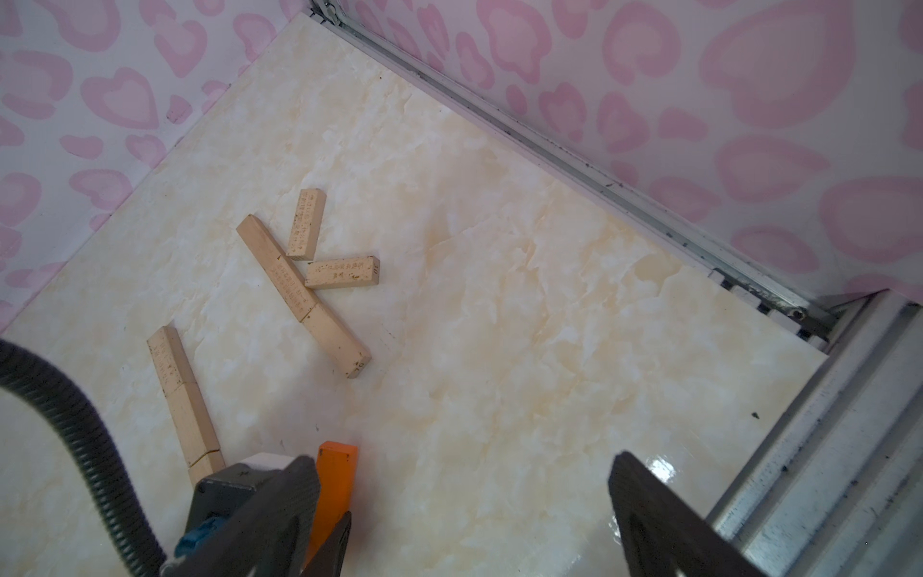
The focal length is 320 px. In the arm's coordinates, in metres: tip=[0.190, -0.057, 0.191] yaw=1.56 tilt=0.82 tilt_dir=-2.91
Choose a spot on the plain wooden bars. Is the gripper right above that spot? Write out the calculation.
Plain wooden bars: pixel (187, 395)
Where the gripper would land: (516, 432)
Error right in the picture ≈ -0.329 m
Error up in the picture ≈ 0.026 m
Picture right, in the arm's axes = (cos(yaw), sin(yaw)) = (cos(1.56), sin(1.56)) = (0.011, 1.000)
Picture up, in the arm's axes = (-sin(yaw), cos(yaw)) = (-1.000, 0.011)
Move = error right · picture right + error up · picture up = -0.329 · (0.011, 1.000) + 0.026 · (-1.000, 0.011) = (-0.030, -0.329) m
New position = tip + move = (0.190, -0.057) + (-0.030, -0.329) = (0.160, -0.386) m
Distance to move = √((-0.030)² + (-0.329)²) = 0.330 m
Lined up (within 0.02 m)? 0.330 ≥ 0.02, so no
